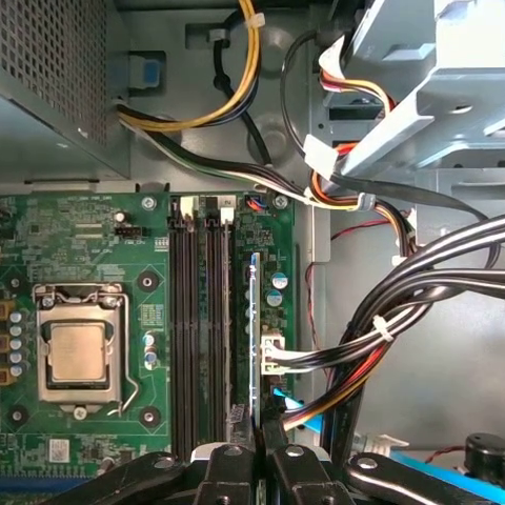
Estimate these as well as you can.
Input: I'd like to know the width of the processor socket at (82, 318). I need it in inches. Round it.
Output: 2 in
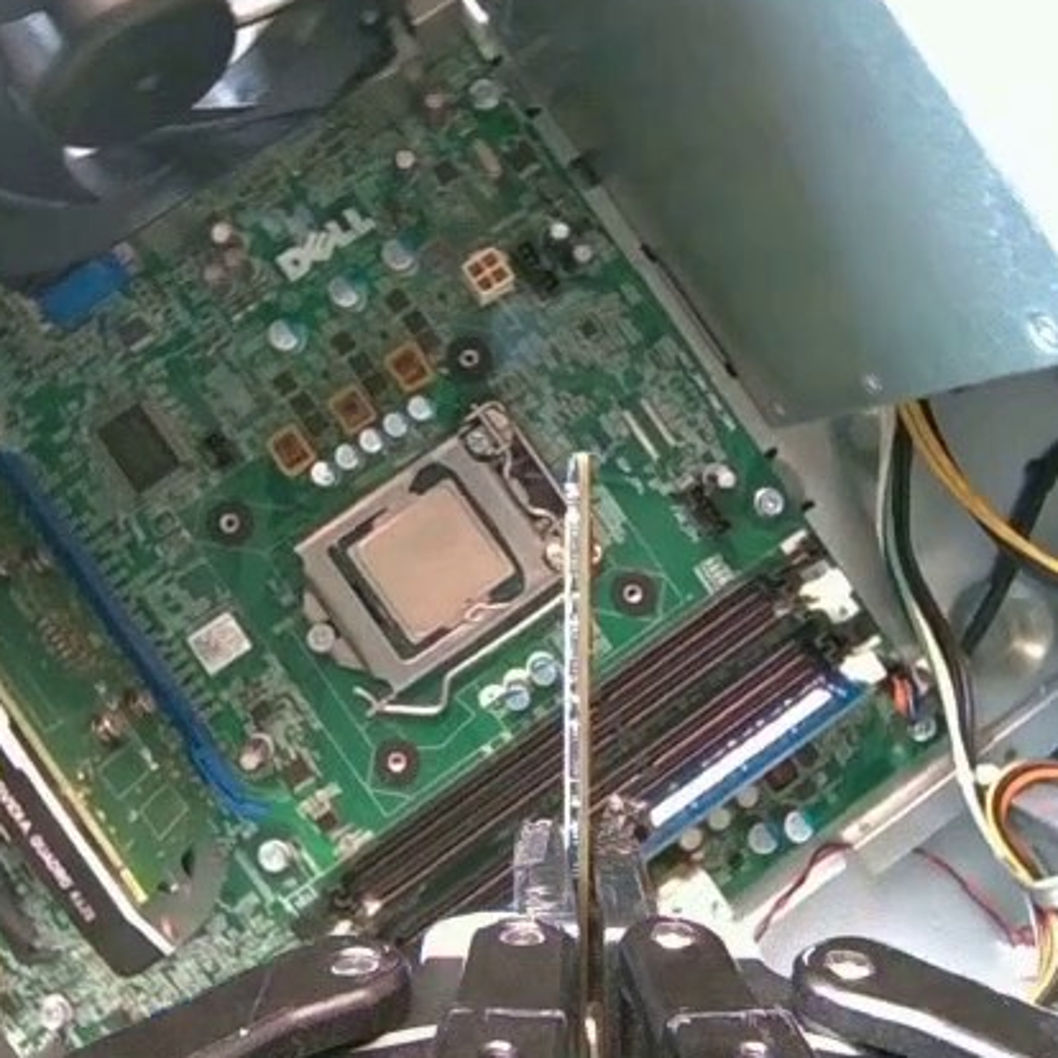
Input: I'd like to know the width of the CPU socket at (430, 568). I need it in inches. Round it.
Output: 3 in
